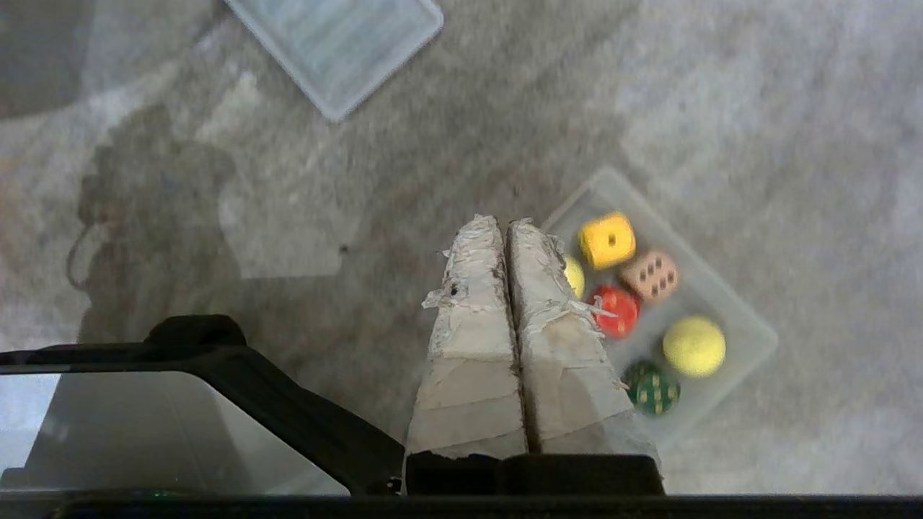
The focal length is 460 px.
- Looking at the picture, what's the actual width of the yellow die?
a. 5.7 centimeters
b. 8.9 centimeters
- a.
